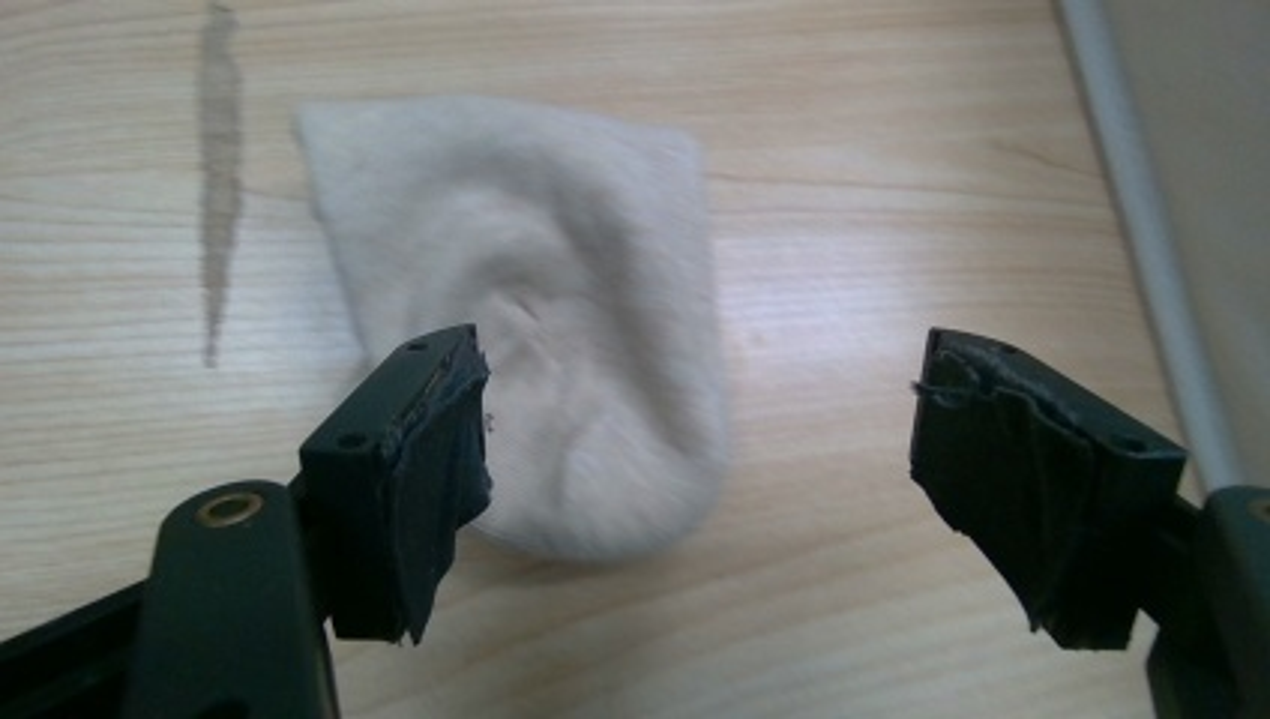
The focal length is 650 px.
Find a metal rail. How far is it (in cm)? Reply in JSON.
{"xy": [1136, 226], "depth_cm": 18.5}
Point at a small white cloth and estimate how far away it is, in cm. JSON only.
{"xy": [522, 316], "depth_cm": 15.4}
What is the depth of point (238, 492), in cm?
6.7
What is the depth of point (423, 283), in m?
0.151
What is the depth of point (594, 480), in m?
0.150
